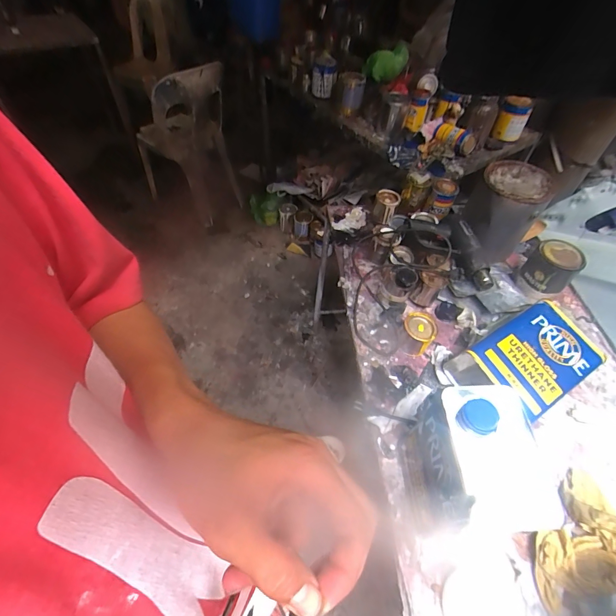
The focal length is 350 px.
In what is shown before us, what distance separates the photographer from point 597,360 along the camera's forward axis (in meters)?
0.683

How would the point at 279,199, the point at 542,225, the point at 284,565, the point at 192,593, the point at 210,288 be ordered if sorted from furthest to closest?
the point at 279,199
the point at 210,288
the point at 542,225
the point at 192,593
the point at 284,565

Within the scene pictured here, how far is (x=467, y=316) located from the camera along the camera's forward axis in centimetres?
83.5

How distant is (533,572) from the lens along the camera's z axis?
543 millimetres

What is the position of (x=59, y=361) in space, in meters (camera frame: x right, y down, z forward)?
(-0.137, 0.029, 0.192)

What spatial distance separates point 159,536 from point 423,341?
1.981 feet

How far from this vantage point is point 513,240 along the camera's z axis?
35.48 inches

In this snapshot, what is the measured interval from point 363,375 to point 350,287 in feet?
0.801

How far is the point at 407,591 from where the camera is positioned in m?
0.526

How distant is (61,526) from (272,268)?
5.885ft

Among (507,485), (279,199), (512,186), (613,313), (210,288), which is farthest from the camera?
(279,199)

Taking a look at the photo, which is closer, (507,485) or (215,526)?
(215,526)

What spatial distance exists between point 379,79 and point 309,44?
0.387 m

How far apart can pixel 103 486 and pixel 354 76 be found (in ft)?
5.300

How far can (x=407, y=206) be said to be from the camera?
1.018 meters

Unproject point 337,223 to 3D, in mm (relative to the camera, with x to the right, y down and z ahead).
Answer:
(90, -257, 1056)

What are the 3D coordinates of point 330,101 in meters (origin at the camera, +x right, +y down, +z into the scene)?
(0.098, -0.905, 1.526)

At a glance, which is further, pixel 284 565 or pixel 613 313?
pixel 613 313

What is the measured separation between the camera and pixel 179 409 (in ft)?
0.715

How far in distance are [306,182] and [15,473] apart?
6.896 feet

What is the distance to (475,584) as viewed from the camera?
21.08 inches

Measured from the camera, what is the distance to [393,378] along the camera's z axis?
0.748 meters

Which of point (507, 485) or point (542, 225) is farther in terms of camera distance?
point (542, 225)
